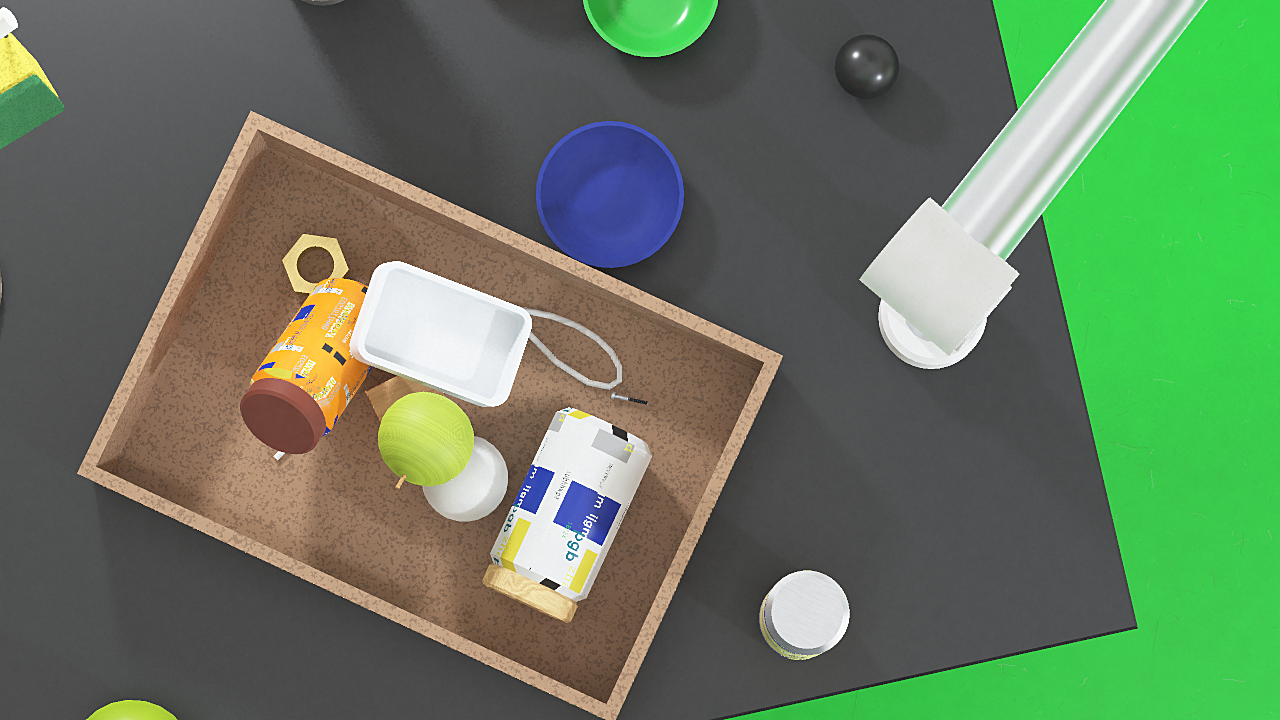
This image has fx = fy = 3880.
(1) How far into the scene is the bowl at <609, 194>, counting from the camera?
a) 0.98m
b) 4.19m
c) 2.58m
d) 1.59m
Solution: c
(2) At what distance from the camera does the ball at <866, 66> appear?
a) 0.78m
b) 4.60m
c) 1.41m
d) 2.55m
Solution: d
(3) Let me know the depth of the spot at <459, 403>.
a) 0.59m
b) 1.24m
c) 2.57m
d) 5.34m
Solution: c
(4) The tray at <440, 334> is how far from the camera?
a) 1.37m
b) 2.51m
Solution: b
